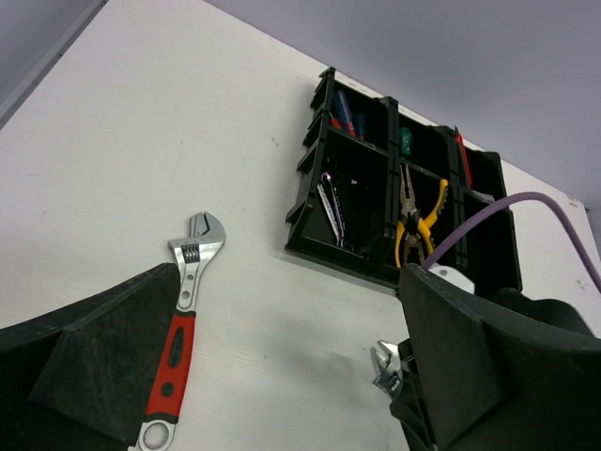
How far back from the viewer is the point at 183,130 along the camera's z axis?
49.9cm

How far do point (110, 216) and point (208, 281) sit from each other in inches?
5.19

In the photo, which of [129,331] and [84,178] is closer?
[129,331]

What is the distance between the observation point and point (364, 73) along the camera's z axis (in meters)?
0.704

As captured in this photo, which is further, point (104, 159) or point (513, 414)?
point (104, 159)

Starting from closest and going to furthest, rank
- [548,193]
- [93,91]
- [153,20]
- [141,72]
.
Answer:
[93,91] → [141,72] → [153,20] → [548,193]

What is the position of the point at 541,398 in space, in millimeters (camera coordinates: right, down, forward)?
(41, 29, 63)

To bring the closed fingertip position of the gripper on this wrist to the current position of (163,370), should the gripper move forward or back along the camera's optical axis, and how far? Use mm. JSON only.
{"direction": "forward", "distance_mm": 205}

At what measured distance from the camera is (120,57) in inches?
19.88

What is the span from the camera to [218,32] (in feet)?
1.995

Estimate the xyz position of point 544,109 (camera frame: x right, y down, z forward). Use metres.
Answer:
(0.473, -0.238, 0.710)

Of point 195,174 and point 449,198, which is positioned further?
point 449,198

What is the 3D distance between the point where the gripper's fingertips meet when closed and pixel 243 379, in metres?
0.292

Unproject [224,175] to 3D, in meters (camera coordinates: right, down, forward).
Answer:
(-0.106, -0.075, 0.496)

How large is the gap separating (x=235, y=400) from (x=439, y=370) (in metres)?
0.328

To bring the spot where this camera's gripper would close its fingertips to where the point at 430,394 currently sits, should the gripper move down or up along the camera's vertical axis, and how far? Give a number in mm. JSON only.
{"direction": "down", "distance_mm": 35}

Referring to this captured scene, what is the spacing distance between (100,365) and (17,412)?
26 mm

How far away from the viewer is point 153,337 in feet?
0.405

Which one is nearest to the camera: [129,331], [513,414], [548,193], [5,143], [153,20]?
[513,414]

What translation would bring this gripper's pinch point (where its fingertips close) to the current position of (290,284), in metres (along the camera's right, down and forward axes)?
(-0.010, 0.052, 0.319)

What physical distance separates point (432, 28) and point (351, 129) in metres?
0.224

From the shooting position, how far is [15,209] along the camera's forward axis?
37.3cm

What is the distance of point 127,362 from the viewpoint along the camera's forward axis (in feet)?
0.345

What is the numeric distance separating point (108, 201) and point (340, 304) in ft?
1.018

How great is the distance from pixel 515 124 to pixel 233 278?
2.185 ft

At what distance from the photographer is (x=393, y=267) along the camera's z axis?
0.495 metres

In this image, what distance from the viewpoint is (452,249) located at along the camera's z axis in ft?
1.706
